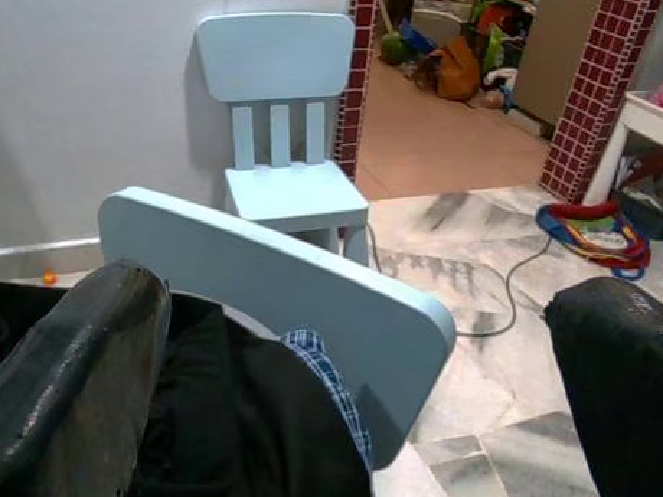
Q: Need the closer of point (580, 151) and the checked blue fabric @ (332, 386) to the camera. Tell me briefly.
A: Should be the checked blue fabric @ (332, 386).
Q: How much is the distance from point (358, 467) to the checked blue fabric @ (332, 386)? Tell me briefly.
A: Straight line: 2.5 inches.
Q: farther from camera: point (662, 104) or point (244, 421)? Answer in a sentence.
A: Point (662, 104) is deeper.
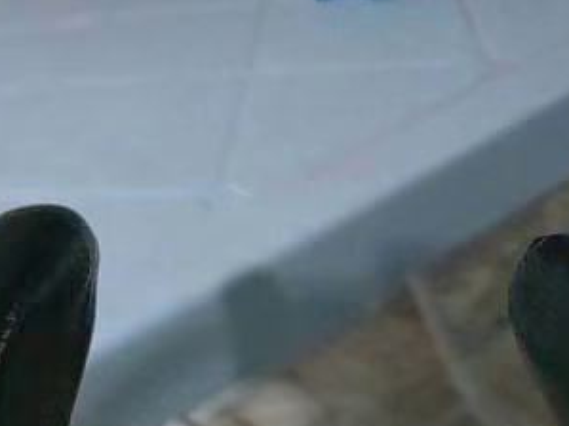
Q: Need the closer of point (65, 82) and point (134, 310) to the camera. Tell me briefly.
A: Should be point (134, 310).
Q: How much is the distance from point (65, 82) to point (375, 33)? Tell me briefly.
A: Straight line: 6.7 inches.
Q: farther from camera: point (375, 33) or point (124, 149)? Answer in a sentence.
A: Point (375, 33) is deeper.
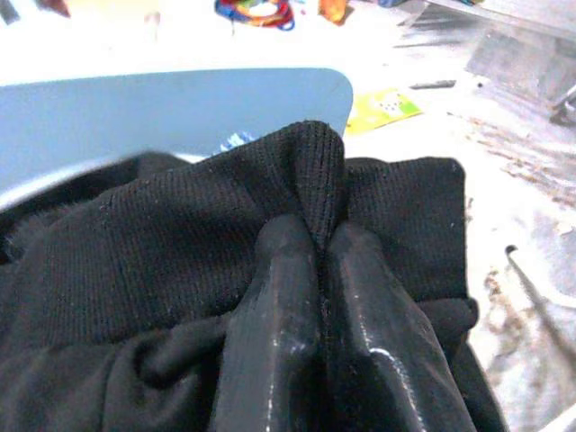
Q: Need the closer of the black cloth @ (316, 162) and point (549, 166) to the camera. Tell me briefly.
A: Should be the black cloth @ (316, 162).
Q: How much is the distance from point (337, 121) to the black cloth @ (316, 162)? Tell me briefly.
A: Straight line: 9.3 inches.
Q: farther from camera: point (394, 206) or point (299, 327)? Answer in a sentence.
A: Point (394, 206) is deeper.
